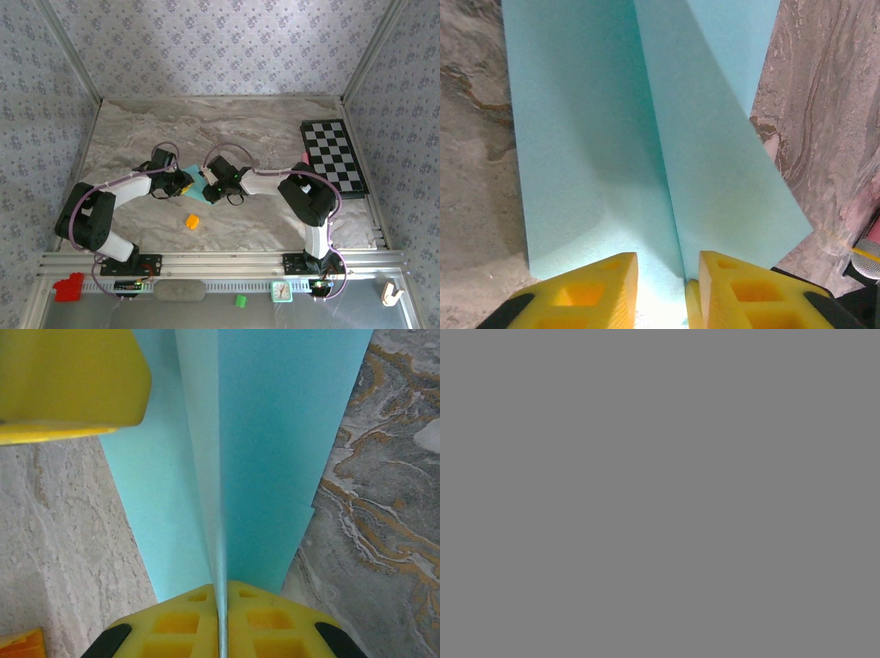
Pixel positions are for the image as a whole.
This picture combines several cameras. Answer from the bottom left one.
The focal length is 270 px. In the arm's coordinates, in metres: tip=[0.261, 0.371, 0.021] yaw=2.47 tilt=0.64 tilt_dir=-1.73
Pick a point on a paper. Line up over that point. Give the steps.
Paper: pixel (268, 432)
Spot straight below the gripper: (226, 592)
Offset right in the image ≈ 0.018 m
Offset up in the image ≈ 0.056 m
Image right, in the arm's axes = (cos(yaw), sin(yaw)) = (cos(2.47), sin(2.47)) = (-0.783, 0.622)
Image up, in the arm's axes = (-sin(yaw), cos(yaw)) = (-0.622, -0.783)
Move = offset right × image right + offset up × image up = 0.018 × (-0.783, 0.622) + 0.056 × (-0.622, -0.783) = (-0.049, -0.033) m
New position = tip + move = (0.261, 0.371) + (-0.049, -0.033) = (0.212, 0.338) m
Distance to move = √((-0.049)² + (-0.033)²) = 0.059 m
Lined up before the move (within 0.02 m)? 0.059 ≥ 0.02, so no
